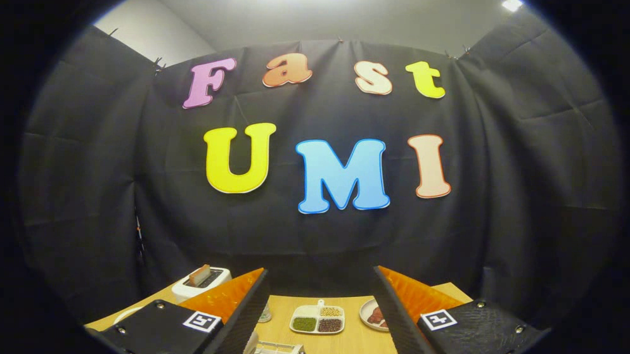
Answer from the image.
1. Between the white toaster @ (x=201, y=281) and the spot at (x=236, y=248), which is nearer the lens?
white toaster @ (x=201, y=281)
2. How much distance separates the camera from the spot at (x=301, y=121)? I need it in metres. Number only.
0.812
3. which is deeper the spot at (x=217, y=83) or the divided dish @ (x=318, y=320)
spot at (x=217, y=83)
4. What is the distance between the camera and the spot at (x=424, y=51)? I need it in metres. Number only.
0.883
